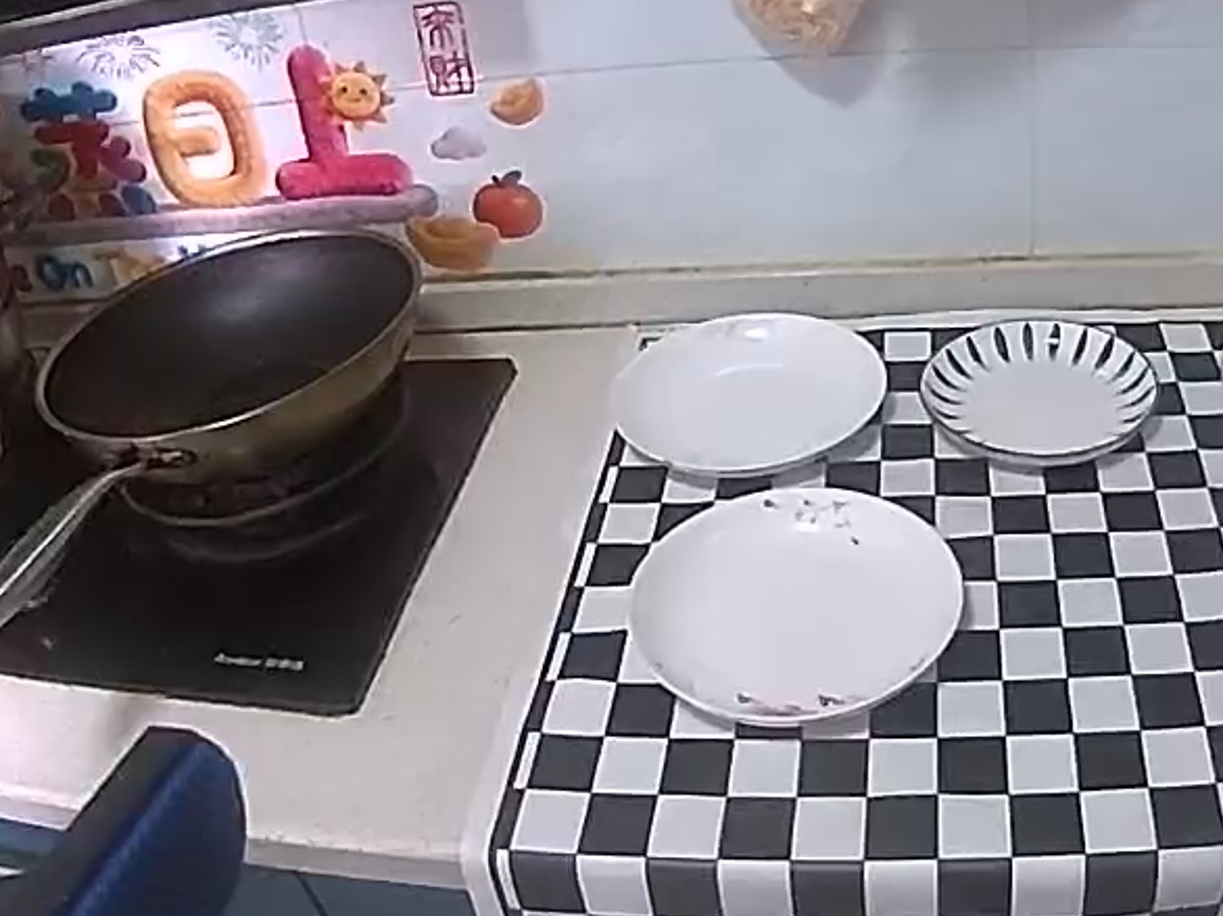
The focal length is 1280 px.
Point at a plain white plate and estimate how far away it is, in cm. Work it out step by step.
Location: (750, 397)
Opposite edges: (612, 401), (881, 401)
Apparent size = 881 − 612 = 269 px
Physical size ≈ 21.5 cm
Distance from the camera = focal length × physical size ÷ apparent size = 1280 × 21.5 ÷ 269 = 102.3 cm
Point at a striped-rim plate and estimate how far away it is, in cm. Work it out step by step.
Location: (1040, 387)
Opposite edges: (923, 393), (1157, 393)
Apparent size = 1157 − 923 = 234 px
Physical size ≈ 18.7 cm
Distance from the camera = focal length × physical size ÷ apparent size = 1280 × 18.7 ÷ 234 = 102.3 cm
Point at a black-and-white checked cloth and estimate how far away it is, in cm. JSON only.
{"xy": [1169, 720], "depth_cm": 71.6}
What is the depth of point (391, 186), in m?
1.127
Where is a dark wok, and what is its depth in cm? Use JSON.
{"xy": [230, 343], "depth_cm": 101.8}
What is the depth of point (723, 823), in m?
0.685
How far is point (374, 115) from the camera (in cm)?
109.0
